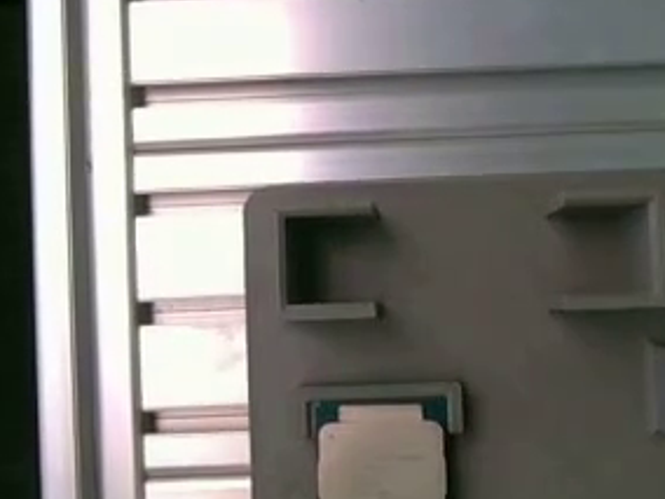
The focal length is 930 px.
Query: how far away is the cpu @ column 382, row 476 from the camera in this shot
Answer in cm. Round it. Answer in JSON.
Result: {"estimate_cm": 31}
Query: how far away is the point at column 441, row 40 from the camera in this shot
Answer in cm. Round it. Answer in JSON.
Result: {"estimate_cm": 34}
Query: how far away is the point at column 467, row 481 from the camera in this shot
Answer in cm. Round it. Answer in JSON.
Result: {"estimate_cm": 33}
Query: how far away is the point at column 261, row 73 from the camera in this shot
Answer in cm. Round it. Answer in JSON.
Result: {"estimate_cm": 35}
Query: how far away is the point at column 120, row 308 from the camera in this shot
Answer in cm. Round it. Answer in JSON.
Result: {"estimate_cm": 35}
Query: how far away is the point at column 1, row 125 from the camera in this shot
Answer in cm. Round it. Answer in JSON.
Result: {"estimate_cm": 122}
